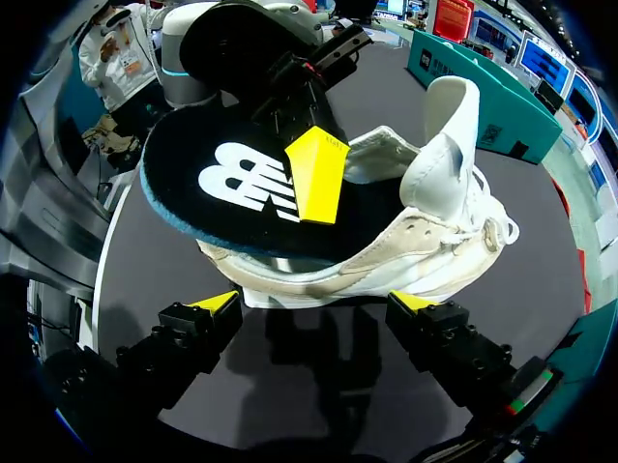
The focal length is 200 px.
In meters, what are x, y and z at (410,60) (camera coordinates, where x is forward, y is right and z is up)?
(0.372, 0.285, 0.480)

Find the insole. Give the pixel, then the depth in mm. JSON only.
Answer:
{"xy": [243, 184], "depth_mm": 68}

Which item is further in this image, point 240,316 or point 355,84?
point 355,84

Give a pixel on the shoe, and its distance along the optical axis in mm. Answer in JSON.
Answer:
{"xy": [426, 242], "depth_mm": 90}

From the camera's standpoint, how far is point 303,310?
0.176m

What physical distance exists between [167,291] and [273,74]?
0.235m

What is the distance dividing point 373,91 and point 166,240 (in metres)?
0.446

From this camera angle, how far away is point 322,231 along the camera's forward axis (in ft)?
0.307

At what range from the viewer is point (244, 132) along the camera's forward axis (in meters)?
0.075

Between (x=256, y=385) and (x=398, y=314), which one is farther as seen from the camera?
(x=256, y=385)

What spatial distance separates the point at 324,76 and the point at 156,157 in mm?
112

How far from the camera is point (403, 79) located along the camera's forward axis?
36.7 cm

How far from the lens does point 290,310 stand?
17.6 cm

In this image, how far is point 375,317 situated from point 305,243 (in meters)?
0.127

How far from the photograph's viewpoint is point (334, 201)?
90 mm

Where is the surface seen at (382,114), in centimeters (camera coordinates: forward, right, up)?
(29.2, 12.4, 19.8)

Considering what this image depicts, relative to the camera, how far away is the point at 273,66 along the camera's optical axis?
0.099 m

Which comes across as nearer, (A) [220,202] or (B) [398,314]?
(A) [220,202]

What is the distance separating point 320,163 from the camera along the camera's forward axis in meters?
0.082
